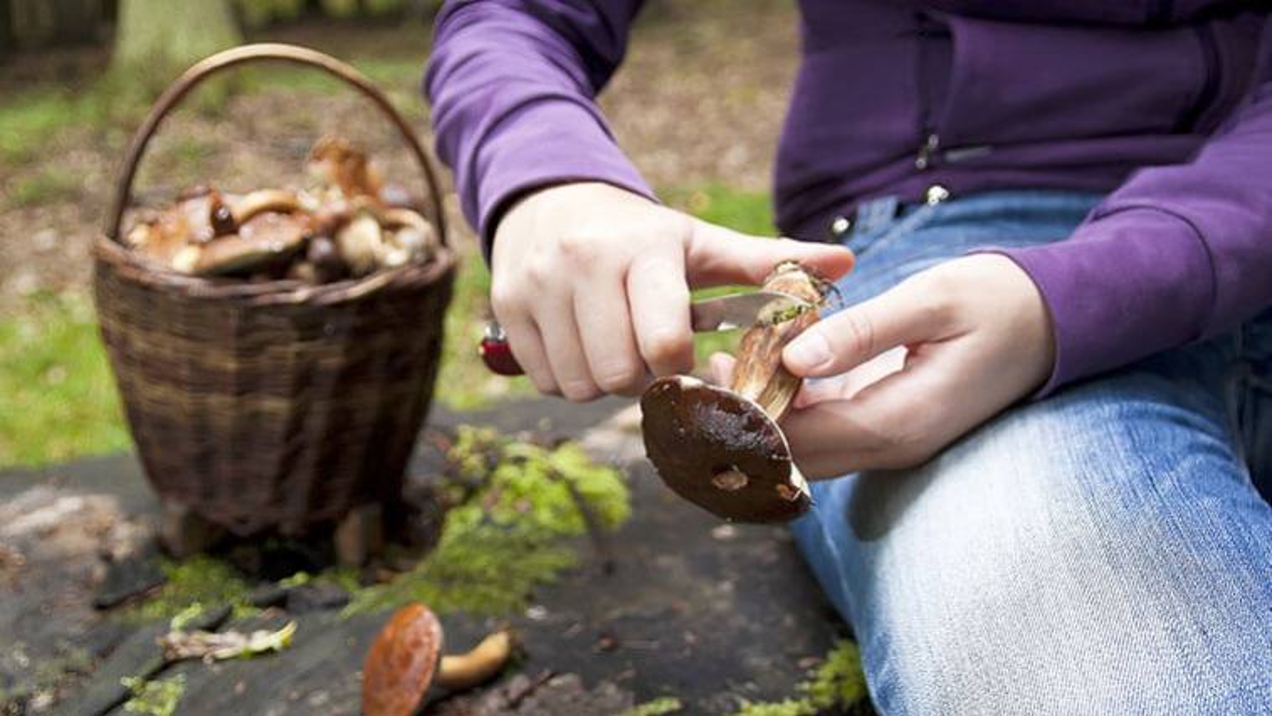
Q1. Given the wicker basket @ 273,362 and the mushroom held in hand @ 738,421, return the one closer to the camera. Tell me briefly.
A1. The closer one is the mushroom held in hand.

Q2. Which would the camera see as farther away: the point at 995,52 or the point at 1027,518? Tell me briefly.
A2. I'd go with the point at 995,52.

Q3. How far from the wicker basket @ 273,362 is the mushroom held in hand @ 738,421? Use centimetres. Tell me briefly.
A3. ~47.4 cm

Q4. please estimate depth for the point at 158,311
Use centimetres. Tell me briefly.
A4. Looks like 116.0 cm.

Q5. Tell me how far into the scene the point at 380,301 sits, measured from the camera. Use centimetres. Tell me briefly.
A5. Maybe 116.4 cm.

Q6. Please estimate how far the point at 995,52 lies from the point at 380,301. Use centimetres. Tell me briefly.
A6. It comes to 41.0 cm.

